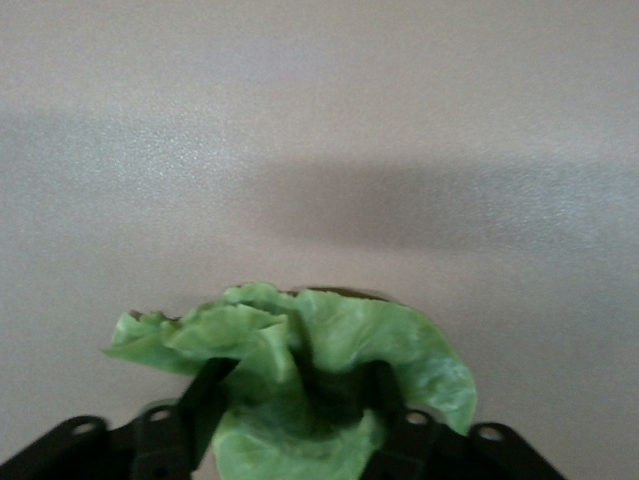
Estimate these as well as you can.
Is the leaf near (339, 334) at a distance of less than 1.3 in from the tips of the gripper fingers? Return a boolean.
False
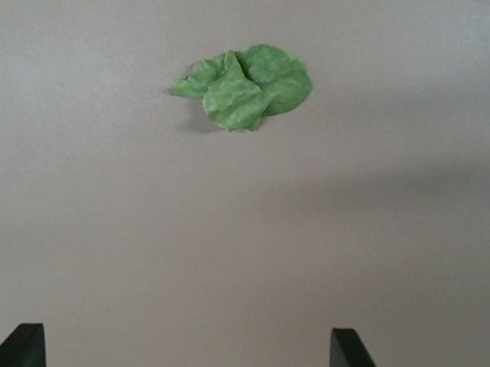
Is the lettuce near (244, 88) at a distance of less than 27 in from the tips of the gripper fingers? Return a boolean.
True
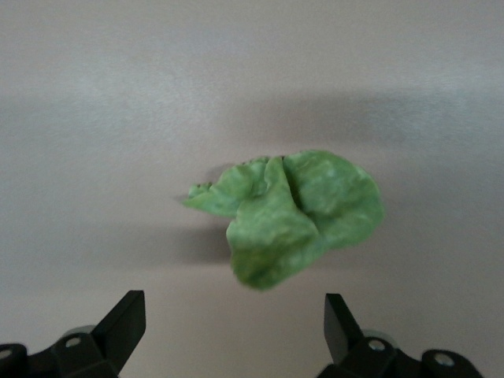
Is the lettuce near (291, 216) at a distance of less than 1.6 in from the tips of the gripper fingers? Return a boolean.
False
